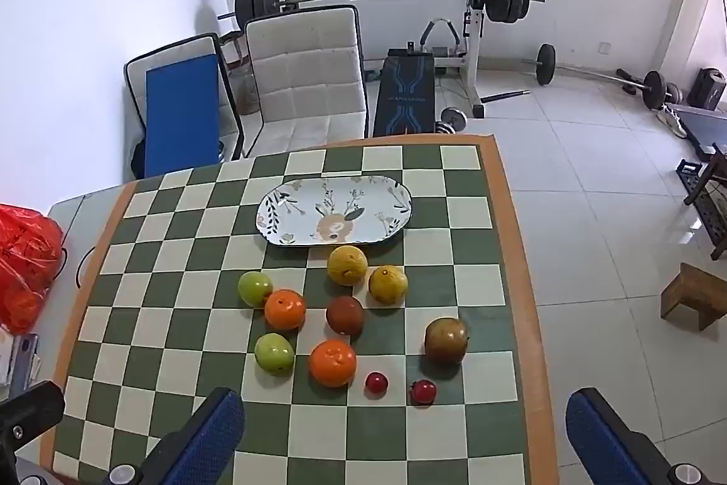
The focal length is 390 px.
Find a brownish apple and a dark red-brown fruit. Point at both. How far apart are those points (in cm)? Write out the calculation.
Brownish apple: pixel (447, 338), depth: about 50.0 cm
Dark red-brown fruit: pixel (345, 315), depth: about 52.8 cm
Offset across the image: about 13.9 cm
Depth offset = 52.8 - 50.0 = 2.8 cm
Total distance = sqrt(offset across the image^2 + depth offset^2) = sqrt(13.9^2 + 2.8^2) = 14.2 cm
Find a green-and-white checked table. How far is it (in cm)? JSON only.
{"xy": [144, 256], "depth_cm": 64.8}
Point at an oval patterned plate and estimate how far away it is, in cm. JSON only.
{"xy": [289, 212], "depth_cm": 67.8}
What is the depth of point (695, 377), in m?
1.193
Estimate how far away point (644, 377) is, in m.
1.210
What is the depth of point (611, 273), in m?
1.454
